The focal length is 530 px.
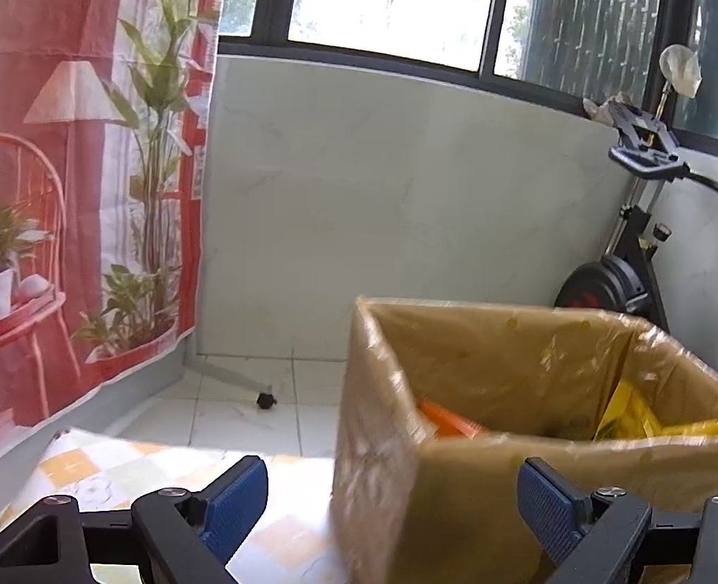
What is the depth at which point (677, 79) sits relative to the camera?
1539mm

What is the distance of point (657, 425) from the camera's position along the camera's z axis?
1.302ft

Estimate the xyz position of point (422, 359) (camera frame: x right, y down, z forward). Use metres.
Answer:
(0.053, 0.056, 0.431)

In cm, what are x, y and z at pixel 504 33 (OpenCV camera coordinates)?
(50.3, -94.4, 167.6)

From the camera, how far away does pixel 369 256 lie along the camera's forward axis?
67.77 inches

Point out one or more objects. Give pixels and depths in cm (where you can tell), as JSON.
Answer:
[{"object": "orange pack", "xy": [449, 419]}, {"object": "box", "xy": [496, 499], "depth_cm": 25.3}]

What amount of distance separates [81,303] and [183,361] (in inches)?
21.74

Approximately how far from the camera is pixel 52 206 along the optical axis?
34.96 inches

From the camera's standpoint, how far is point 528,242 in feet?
5.827

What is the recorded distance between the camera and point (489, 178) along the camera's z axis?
1.686 metres

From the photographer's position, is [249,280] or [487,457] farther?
[249,280]

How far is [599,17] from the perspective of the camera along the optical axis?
5.564 ft

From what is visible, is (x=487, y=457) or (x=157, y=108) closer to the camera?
(x=487, y=457)

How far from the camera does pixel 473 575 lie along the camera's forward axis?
27.8 cm

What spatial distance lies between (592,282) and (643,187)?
0.357 metres

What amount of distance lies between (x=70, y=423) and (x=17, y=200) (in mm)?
526

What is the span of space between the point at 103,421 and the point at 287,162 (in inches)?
36.35

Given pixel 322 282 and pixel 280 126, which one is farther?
pixel 322 282
